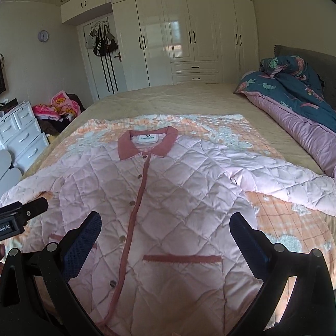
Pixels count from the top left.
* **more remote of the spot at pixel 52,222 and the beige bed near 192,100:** The beige bed near 192,100.
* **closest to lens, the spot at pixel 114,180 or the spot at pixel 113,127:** The spot at pixel 114,180.
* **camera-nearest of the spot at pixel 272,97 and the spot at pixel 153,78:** The spot at pixel 272,97.
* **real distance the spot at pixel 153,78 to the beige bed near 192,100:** 69 inches.
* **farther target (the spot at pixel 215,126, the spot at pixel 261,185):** The spot at pixel 215,126.
